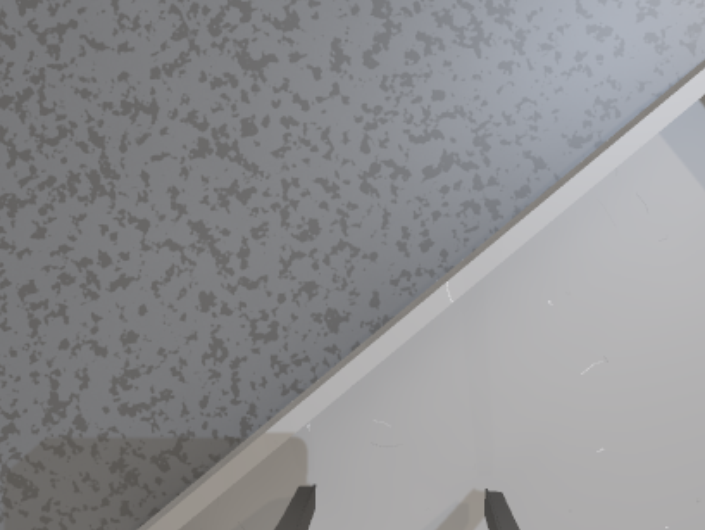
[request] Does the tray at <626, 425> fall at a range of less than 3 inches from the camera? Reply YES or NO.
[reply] NO
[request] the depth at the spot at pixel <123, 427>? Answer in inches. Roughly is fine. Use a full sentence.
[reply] Looking through the camera, the spot at pixel <123, 427> is about 6 inches away.
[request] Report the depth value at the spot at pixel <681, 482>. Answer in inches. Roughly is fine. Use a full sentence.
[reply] The camera is separated from the spot at pixel <681, 482> by 6 inches.
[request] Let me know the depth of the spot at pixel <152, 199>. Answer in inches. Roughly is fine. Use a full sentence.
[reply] The depth at the spot at pixel <152, 199> is 6 inches.
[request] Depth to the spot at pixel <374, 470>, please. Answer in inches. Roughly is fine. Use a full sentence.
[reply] The range from the camera to the spot at pixel <374, 470> is 6 inches.
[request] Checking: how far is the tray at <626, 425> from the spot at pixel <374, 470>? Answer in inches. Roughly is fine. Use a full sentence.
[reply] The tray at <626, 425> and the spot at pixel <374, 470> sit about 3 inches from each other.
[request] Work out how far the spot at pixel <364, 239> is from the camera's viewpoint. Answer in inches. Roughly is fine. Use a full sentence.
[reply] The camera is separated from the spot at pixel <364, 239> by 6 inches.
